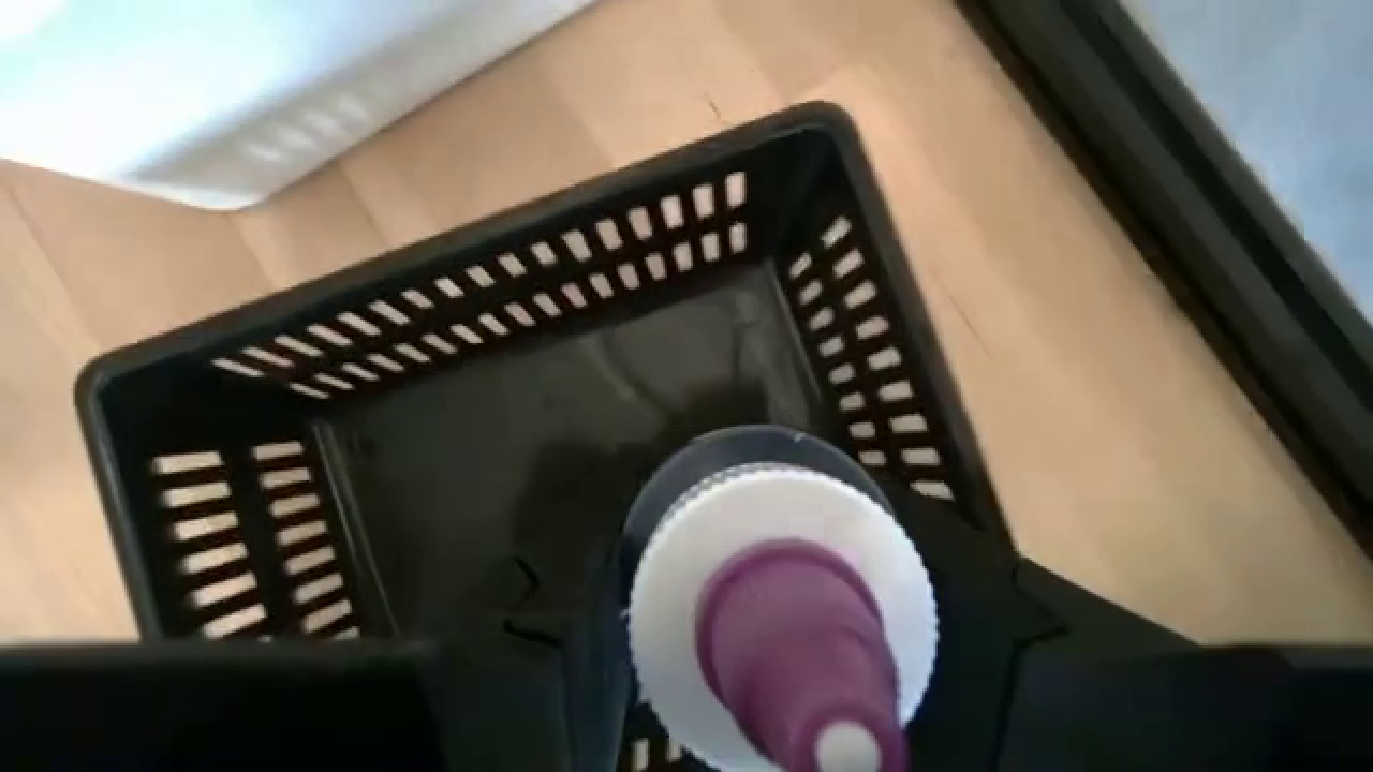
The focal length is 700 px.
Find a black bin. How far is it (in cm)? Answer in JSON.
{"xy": [378, 442], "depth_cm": 18.0}
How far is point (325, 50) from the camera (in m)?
0.146
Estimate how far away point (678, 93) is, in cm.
18.4
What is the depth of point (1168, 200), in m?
0.164
